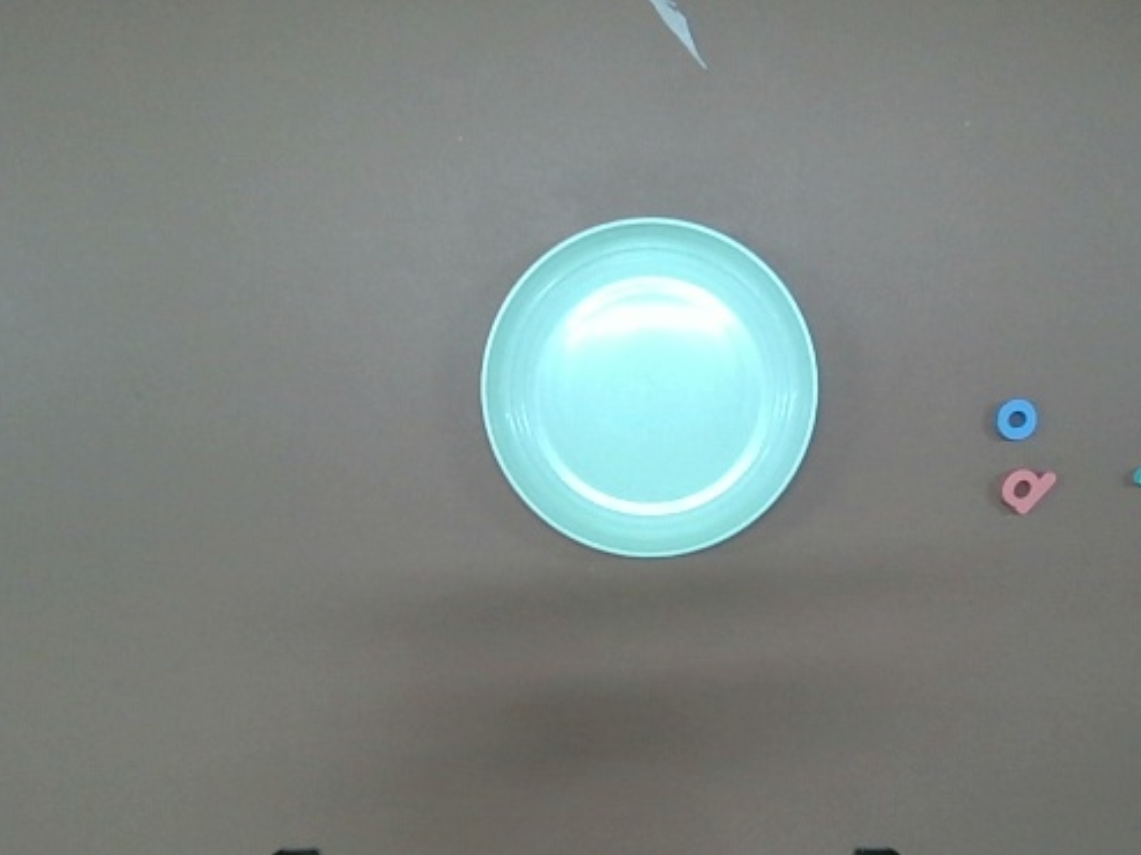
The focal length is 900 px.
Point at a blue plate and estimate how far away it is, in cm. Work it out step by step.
Location: (647, 375)
Edge pixels: (649, 220), (649, 555)
Size in pixels = 555 - 220 = 335 px
Actual size ~ 19.7 cm
Distance = focal length * actual size / size in pixels = 900 * 19.7 / 335 = 52.9 cm
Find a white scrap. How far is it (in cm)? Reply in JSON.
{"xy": [668, 10], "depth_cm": 52.0}
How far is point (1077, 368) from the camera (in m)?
0.554
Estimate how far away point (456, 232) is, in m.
0.537
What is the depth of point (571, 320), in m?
0.537
